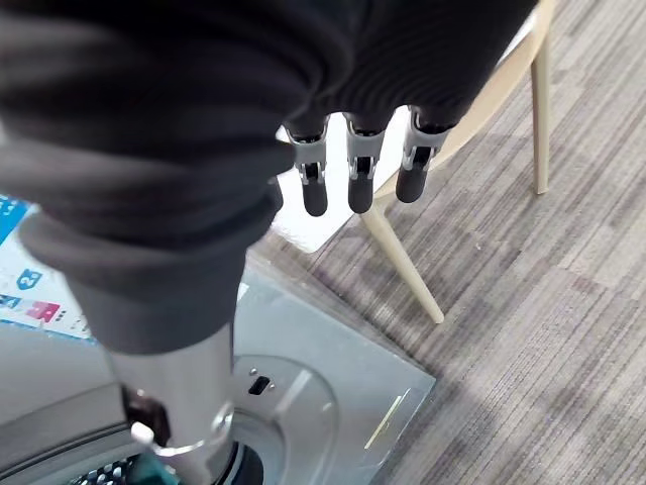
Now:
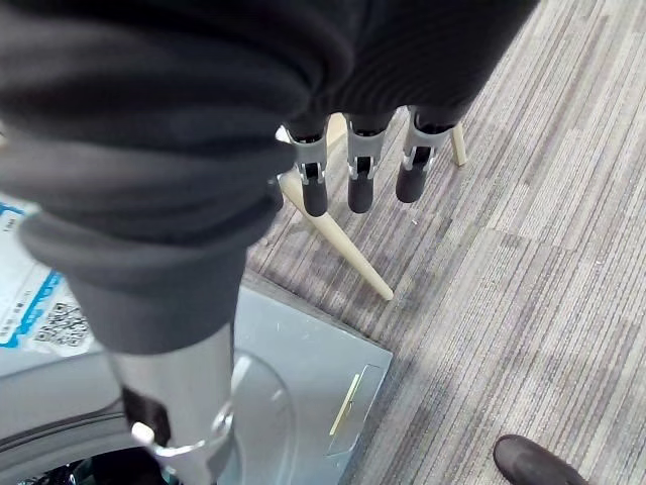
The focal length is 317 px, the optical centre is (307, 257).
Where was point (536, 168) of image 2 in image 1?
[625, 210]
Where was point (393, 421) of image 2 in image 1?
[425, 446]
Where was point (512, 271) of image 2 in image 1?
[580, 317]
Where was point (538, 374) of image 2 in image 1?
[590, 431]
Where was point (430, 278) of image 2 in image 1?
[487, 309]
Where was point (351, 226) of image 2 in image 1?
[408, 240]
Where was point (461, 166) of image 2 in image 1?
[540, 195]
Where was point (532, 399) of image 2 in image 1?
[579, 455]
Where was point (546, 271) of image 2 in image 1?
[618, 324]
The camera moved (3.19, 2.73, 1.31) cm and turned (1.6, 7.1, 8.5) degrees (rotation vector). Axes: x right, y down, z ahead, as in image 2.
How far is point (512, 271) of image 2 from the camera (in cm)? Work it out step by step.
Same point in image 1: (580, 317)
Lens distortion: small
Corrected for the turn = (580, 317) rotated by (-1.6, -7.1, -8.5) degrees = (525, 286)
Shift in y = 286 - 271 = 15 px
Pixels from centre = 286 - 257 = 29 px
Depth = (focal length * move down - pixels from centre * move ahead) / shift = (317 * 2.73 - 29 * 1.31) / 15 = (865.41 - 37.99) / 15 = 827.42 / 15 = 55.2 cm
